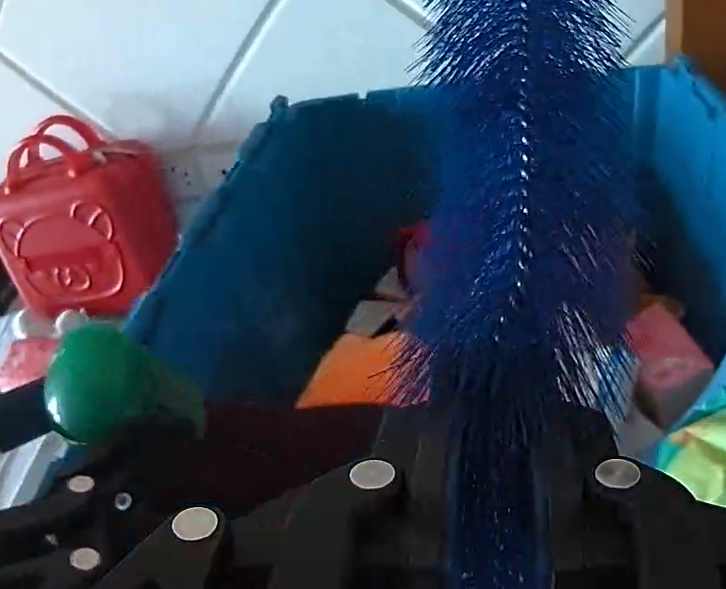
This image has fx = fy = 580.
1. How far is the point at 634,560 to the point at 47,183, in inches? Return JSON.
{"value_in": 32.9}
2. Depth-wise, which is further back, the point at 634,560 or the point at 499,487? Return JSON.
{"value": "point at 499,487"}
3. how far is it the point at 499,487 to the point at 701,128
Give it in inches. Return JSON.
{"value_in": 16.2}
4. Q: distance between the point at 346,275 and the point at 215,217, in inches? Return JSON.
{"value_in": 8.5}
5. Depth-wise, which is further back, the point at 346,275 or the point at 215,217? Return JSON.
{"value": "point at 346,275"}
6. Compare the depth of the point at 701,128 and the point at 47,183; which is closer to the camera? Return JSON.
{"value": "point at 701,128"}
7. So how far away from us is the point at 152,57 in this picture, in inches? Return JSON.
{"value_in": 29.4}
